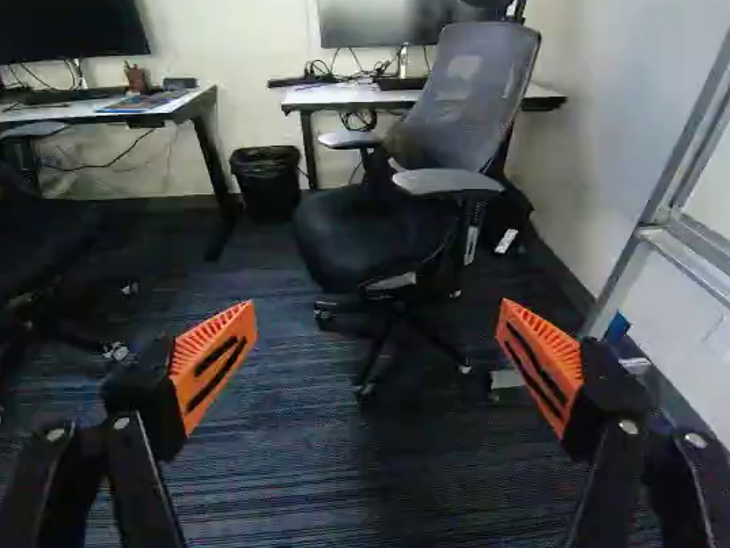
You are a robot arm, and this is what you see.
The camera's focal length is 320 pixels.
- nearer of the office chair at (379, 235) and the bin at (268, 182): office chair
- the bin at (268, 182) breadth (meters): 0.33
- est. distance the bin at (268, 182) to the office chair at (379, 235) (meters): 1.16
